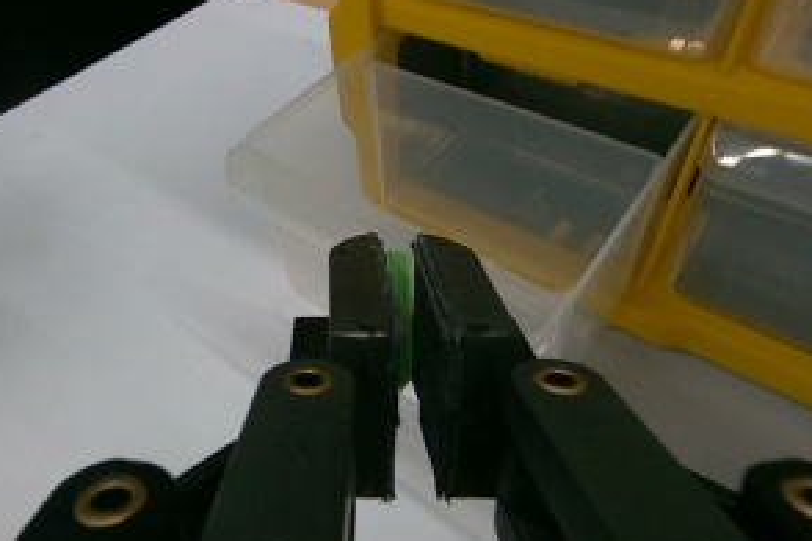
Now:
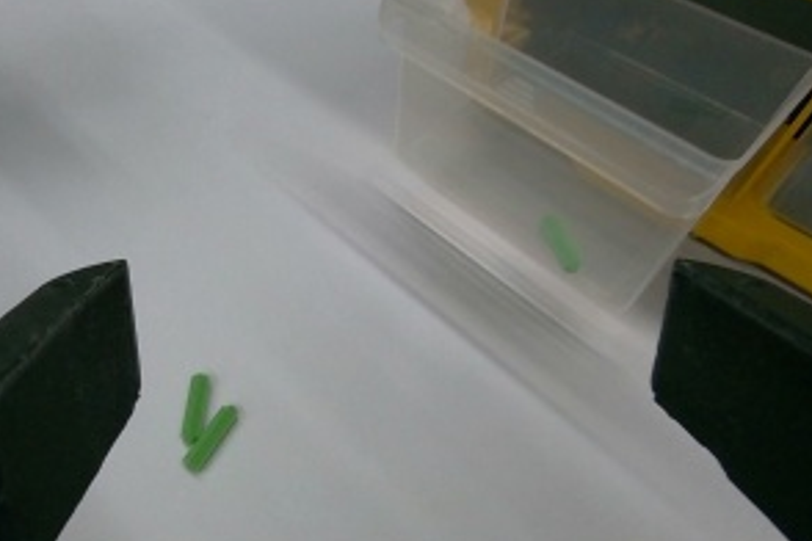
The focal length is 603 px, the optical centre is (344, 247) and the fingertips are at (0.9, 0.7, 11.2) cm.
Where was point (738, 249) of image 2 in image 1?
[654, 336]
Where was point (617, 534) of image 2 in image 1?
out of view
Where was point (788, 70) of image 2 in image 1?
[636, 167]
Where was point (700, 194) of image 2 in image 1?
[541, 331]
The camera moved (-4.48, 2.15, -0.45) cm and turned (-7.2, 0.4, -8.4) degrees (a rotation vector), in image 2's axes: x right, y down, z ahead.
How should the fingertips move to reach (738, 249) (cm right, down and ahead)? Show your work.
In image 1: (654, 336)
Lens distortion: small
Corrected for the turn = (654, 336) rotated by (7.2, -0.4, 8.4) degrees = (634, 303)
Parallax in x = 634 - 738 = -104 px
Pixels from centre = 634 - 344 = 290 px
Depth = (focal length · move right - pixels from centre · move ahead) / parallax = (603 · (-4.48) - 290 · (-0.45)) / (-104) = (-2701.44 - (-130.5)) / (-104) = -2570.94 / (-104) = 24.7 cm
Right of the camera ≈ 16.3 cm
Down from the camera ≈ 0.1 cm
From the fingertips = (right, down, depth) - fingertips = (16.3, 0.1, 24.7) - (0.9, 0.7, 11.2) = (15.4, -0.6, 13.5) cm
If I closed now, would that point be between the fingertips? no
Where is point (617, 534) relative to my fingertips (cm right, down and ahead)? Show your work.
In image 1: out of view, so can't triangulate
Estimated depth ≈ 19.2 cm
Right of the camera = (x - centre x) · depth / focal length = (617 - 344) · 19.2 / 603 = 8.7 cm
Down from the camera = (y - centre y) · depth / focal length = (534 - 247) · 19.2 / 603 = 9.1 cm
From the fingertips = (right, down, depth) - fingertips = (8.7, 9.1, 19.2) - (0.9, 0.7, 11.2) = (7.8, 8.4, 8.0) cm
If I closed now, would that point be between the fingertips? no
